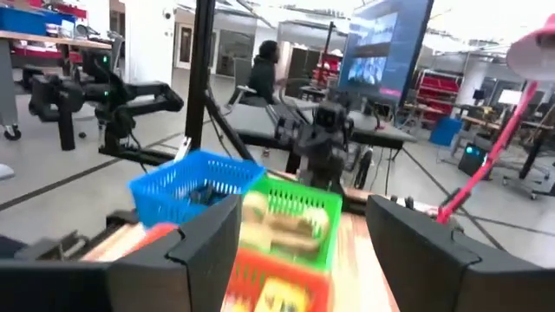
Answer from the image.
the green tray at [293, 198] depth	37 centimeters
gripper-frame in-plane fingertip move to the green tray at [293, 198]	right: 1 centimeter / down: 12 centimeters
